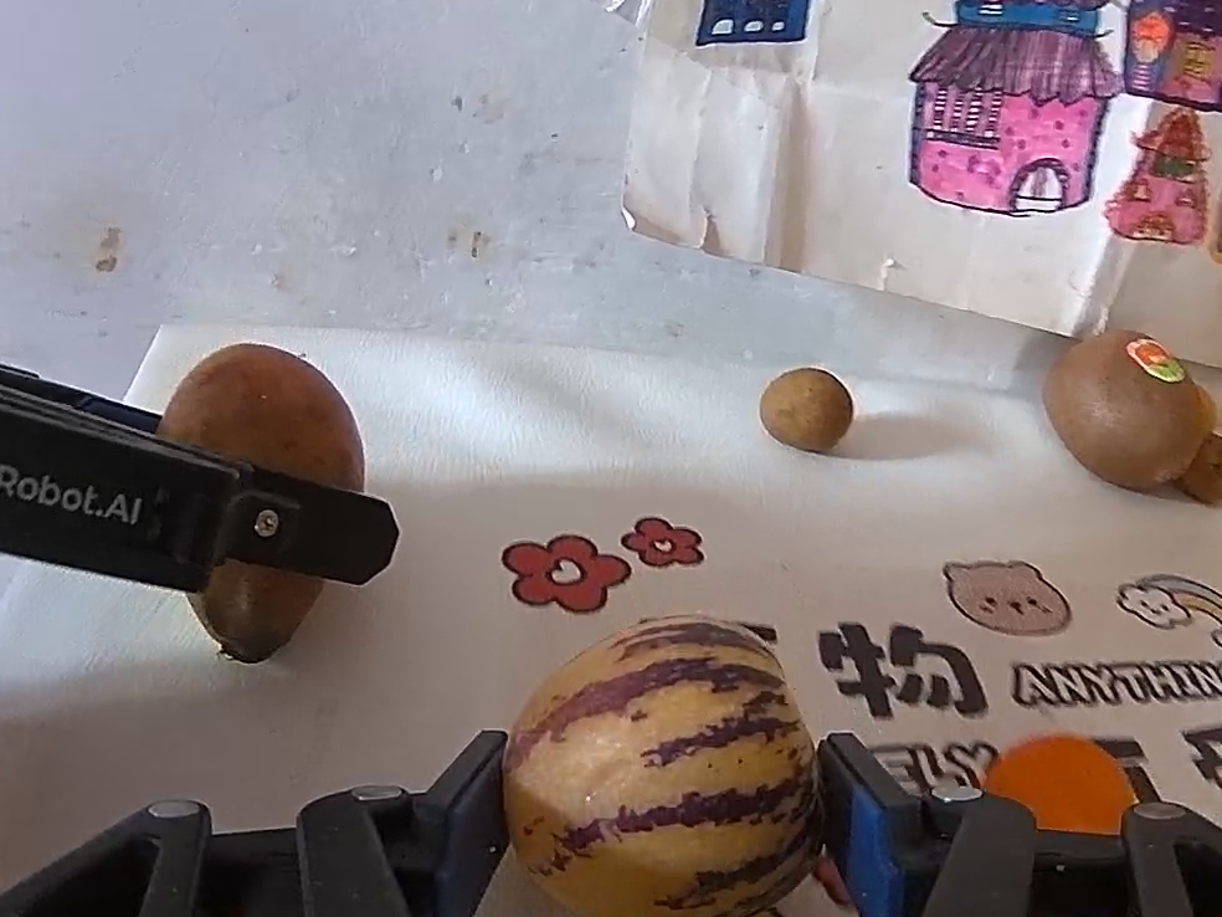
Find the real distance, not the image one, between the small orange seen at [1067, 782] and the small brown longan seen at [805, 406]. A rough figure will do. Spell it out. One hundred fifty-seven millimetres
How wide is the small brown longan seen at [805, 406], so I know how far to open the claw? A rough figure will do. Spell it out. Twenty-nine millimetres
